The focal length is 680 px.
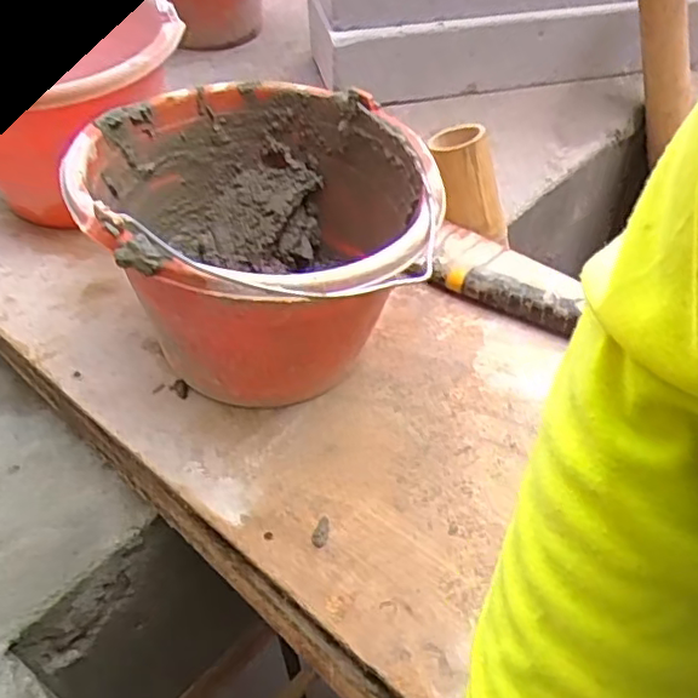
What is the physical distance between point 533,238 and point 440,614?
0.582m

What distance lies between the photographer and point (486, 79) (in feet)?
3.227

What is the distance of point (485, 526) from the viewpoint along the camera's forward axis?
1.430 ft

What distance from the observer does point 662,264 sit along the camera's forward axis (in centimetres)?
18.6

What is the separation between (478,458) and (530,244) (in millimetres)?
465

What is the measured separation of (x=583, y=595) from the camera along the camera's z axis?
8.24 inches

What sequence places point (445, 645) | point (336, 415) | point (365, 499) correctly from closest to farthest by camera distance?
1. point (445, 645)
2. point (365, 499)
3. point (336, 415)

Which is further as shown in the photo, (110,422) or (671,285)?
(110,422)

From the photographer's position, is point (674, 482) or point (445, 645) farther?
point (445, 645)

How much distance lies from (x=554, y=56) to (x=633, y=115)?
0.464 feet

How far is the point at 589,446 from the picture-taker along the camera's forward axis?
0.204 m

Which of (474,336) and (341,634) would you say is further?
(474,336)

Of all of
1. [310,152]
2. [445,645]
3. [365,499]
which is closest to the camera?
[445,645]

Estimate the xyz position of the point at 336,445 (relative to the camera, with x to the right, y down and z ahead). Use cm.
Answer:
(-0.9, 6.8, 48.1)

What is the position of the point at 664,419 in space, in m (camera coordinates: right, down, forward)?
(0.091, 0.020, 0.196)

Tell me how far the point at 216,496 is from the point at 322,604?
0.336ft

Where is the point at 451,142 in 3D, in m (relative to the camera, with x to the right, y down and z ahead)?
(0.097, -0.197, 0.648)

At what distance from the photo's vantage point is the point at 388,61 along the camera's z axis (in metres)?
0.950

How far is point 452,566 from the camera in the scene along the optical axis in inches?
16.44

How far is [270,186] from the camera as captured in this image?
56.3cm

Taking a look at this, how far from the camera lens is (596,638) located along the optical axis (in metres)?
0.210

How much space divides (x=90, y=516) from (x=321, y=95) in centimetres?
37.7

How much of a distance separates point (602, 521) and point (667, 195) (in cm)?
9.5
